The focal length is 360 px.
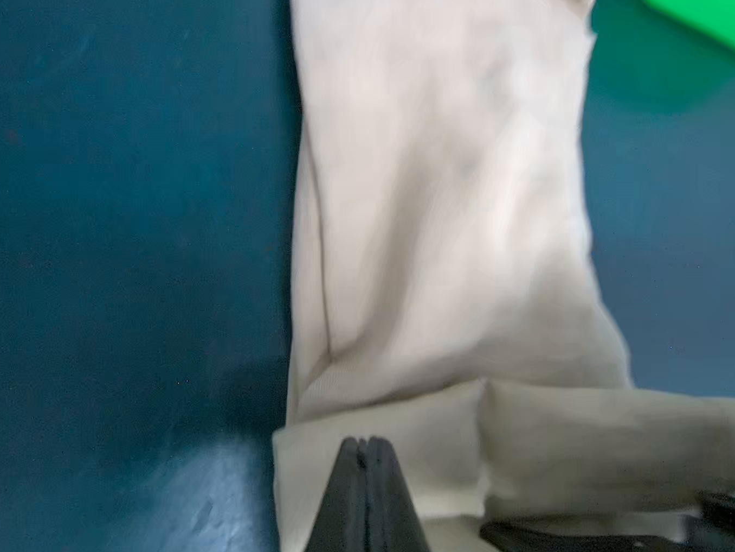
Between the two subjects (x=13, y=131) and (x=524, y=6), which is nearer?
(x=13, y=131)

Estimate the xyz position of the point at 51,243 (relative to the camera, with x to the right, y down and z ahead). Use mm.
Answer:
(-119, -12, 137)

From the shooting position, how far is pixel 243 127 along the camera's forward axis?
0.557ft

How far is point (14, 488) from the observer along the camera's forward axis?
4.99 inches

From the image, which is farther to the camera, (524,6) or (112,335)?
(524,6)

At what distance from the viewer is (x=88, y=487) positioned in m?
0.134

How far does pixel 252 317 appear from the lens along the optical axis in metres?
0.163

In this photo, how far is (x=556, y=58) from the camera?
25.0cm

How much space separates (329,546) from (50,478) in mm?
125

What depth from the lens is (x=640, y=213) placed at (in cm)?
29.2

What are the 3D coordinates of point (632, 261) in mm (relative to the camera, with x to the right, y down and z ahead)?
(204, -11, 278)

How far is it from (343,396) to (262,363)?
0.038 metres

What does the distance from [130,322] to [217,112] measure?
0.308ft

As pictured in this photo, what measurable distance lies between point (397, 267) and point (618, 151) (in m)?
0.243

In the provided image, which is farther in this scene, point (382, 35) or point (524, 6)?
point (524, 6)

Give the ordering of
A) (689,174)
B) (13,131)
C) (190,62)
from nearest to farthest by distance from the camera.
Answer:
(13,131)
(190,62)
(689,174)

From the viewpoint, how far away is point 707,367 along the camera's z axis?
30.0 cm

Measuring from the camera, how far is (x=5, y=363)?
12.9 centimetres

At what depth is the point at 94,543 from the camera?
134 millimetres

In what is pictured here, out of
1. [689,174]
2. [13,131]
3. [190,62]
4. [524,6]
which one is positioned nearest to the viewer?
[13,131]

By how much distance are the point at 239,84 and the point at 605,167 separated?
0.272 meters

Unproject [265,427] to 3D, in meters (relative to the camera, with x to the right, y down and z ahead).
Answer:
(-0.044, 0.060, 0.160)

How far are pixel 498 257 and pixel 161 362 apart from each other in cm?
16.2
